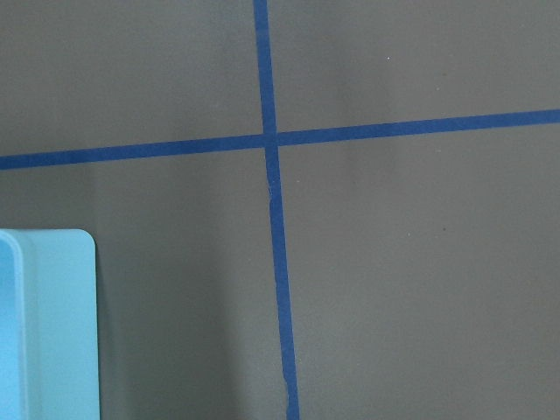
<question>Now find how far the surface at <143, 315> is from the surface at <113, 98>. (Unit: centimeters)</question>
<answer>16.9 cm</answer>
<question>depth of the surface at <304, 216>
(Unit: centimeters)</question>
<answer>31.3 cm</answer>
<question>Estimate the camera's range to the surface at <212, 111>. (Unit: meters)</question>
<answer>0.310 m</answer>
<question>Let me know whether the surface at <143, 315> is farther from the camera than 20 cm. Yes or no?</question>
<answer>yes</answer>
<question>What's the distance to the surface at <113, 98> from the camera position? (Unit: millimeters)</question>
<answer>310 mm</answer>
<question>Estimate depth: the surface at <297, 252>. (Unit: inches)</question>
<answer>12.3 in</answer>
